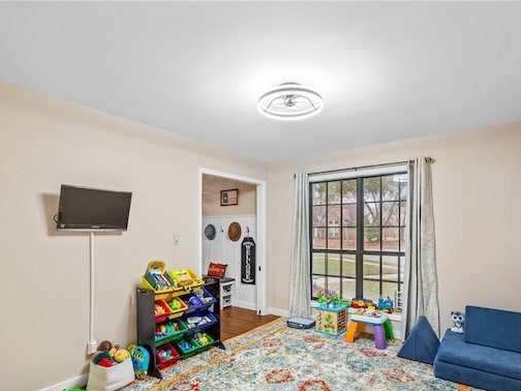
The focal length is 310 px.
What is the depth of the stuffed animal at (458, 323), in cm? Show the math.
Edges: (458, 311), (457, 333)
True size: about 25.5 cm
Size in pixels = sqrt((458 - 457)^2 + (333 - 311)^2) = 22 px
Distance = focal length * true size / size in pixels = 310 * 25.5 / 22 = 359.3 cm
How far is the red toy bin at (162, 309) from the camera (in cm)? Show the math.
Edges: (159, 299), (159, 322)
True size: about 23.7 cm
Size in pixels = 322 - 299 = 23 px
Distance = focal length * true size / size in pixels = 310 * 23.7 / 23 = 319.4 cm
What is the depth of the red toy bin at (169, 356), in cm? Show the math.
Edges: (157, 363), (179, 353)
True size: about 26.0 cm
Size in pixels = sqrt((179 - 157)^2 + (363 - 353)^2) = 24 px
Distance = focal length * true size / size in pixels = 310 * 26.0 / 24 = 335.8 cm
